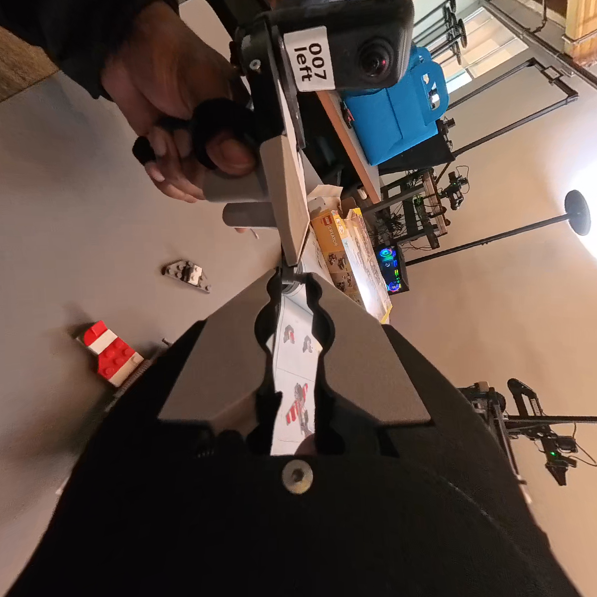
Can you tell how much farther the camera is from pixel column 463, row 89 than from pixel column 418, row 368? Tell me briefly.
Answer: Approximately 4.5 m.
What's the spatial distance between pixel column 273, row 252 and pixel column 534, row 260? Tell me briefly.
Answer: Looks like 3.2 m.
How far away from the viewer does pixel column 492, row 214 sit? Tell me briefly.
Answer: 3.1 m, roughly.
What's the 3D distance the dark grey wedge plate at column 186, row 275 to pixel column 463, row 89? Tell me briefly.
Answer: Just about 6.4 m.
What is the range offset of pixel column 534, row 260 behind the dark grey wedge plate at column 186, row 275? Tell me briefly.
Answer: by 2.3 m
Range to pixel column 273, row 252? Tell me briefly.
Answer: Estimated at 0.4 m.
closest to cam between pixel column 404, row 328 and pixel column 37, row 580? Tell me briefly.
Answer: Pixel column 37, row 580, I think.
